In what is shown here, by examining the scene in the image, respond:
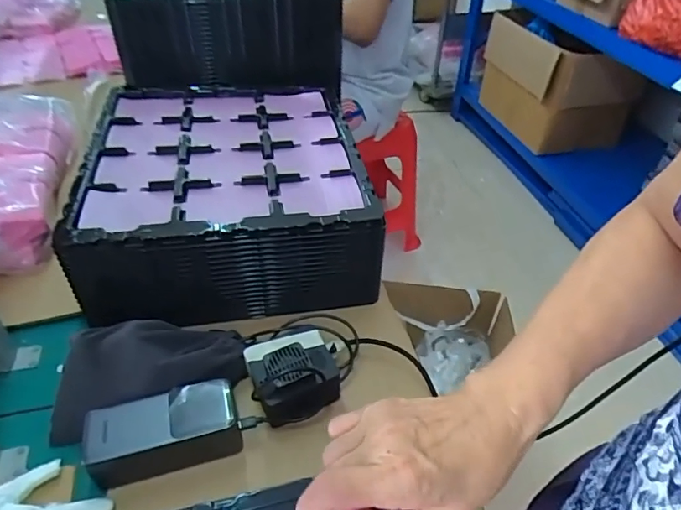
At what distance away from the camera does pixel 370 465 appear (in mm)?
286

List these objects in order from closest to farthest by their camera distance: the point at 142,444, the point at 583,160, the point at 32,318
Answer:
the point at 142,444 → the point at 32,318 → the point at 583,160

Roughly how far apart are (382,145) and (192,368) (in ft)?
3.807

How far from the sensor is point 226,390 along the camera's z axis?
17.73 inches

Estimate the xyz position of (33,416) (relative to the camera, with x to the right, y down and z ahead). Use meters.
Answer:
(-0.305, 0.160, 0.491)

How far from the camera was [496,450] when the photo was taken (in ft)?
0.976

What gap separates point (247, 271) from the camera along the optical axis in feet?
1.781

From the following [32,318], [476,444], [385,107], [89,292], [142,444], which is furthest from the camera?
[385,107]

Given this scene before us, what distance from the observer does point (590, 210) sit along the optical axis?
5.914ft

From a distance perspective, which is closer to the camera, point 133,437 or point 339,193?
point 133,437

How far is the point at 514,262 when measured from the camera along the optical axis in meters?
1.936

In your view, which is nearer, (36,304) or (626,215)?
(626,215)

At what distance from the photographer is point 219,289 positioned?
55.4 cm

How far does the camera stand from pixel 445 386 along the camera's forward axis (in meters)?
0.935

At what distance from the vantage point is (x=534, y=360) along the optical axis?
330mm

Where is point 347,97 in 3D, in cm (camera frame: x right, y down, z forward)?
(1.9, -42.7, 134.5)

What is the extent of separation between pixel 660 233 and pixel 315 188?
358 millimetres

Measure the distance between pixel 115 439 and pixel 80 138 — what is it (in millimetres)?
595

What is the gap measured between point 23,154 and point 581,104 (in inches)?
66.09

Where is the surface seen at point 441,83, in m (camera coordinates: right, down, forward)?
(0.510, -0.865, 2.502)

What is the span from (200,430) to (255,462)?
6.8cm

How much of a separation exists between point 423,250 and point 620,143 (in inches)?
31.55

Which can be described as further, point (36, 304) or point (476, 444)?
point (36, 304)
